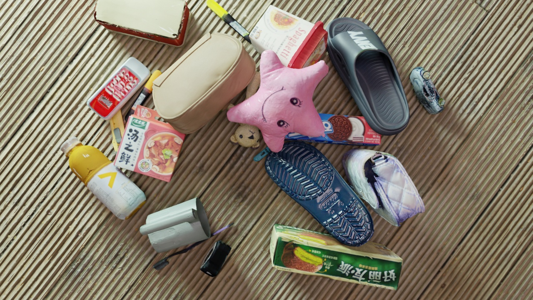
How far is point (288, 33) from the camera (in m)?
0.691
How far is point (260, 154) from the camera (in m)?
0.782
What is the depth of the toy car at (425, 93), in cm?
78.6
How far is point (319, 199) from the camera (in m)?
0.704
